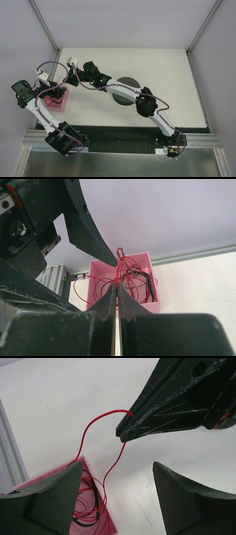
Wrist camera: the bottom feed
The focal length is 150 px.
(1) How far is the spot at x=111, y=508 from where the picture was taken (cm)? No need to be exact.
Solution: 34 cm.
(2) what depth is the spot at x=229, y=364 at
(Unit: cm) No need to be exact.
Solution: 9 cm.
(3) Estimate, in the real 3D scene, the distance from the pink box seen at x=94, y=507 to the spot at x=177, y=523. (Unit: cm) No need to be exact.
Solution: 28 cm.
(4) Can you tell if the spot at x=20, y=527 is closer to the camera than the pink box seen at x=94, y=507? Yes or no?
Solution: Yes.
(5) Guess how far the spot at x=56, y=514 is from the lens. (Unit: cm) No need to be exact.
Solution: 9 cm.
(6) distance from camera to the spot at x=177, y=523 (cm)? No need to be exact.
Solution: 9 cm.
